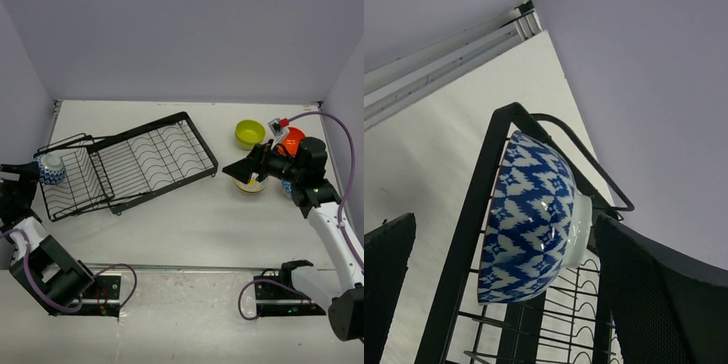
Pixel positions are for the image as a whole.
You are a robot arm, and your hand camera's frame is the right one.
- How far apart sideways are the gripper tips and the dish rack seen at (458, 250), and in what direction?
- Left: 2.5 centimeters
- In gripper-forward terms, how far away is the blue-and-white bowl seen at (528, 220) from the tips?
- 0.5 centimeters
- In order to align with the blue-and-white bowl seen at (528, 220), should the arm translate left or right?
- Right
